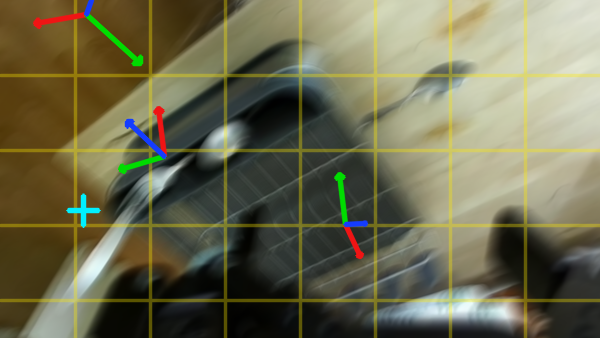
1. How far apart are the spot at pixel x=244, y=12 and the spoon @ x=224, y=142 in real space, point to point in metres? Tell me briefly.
Straight line: 0.178 m.
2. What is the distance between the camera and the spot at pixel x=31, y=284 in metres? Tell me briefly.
About 2.231 m from the camera.
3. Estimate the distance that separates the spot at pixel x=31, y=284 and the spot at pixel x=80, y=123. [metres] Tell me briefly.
Straight line: 1.120 m.
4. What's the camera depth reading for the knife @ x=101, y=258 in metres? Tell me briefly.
That's 0.507 m.
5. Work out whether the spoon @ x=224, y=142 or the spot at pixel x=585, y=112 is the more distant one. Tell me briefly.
That's the spot at pixel x=585, y=112.
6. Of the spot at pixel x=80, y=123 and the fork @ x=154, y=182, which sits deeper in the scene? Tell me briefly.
the spot at pixel x=80, y=123
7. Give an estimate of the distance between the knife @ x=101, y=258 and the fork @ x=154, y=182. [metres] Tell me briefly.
About 0.121 m apart.
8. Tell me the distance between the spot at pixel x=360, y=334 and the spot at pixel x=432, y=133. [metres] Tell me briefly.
approx 0.584 m
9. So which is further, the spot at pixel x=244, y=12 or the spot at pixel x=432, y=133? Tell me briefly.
The spot at pixel x=432, y=133 lies farther out.
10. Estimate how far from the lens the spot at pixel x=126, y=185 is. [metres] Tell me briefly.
Its depth is about 0.489 m.
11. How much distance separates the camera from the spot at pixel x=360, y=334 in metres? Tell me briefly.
Depth: 0.081 m.
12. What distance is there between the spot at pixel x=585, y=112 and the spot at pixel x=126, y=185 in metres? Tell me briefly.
0.621 m
